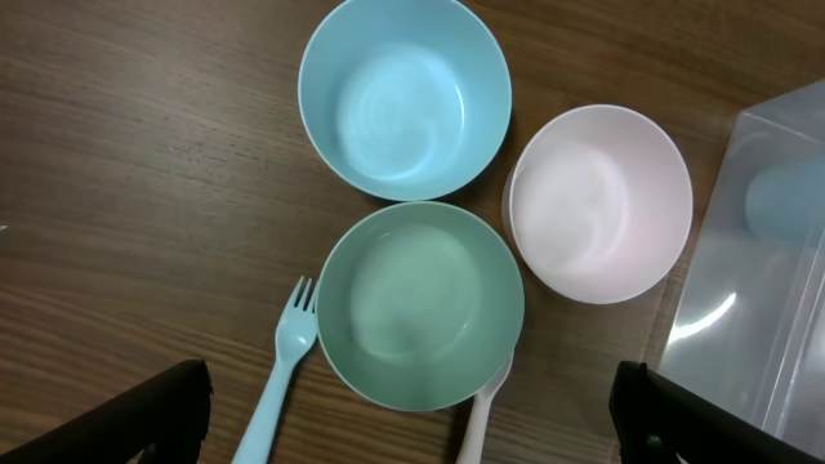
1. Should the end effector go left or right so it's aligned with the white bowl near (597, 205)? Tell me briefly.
The white bowl is positioned to the gripper's right.
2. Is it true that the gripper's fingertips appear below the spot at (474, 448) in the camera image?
No.
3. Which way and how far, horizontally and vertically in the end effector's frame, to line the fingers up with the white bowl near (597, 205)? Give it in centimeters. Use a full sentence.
Move the gripper 13 cm to the right and 4 cm down.
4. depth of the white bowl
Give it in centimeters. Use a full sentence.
Measured from the camera, the white bowl is 30 cm away.
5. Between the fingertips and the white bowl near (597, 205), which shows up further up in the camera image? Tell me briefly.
The white bowl near (597, 205) is further up in the camera image.
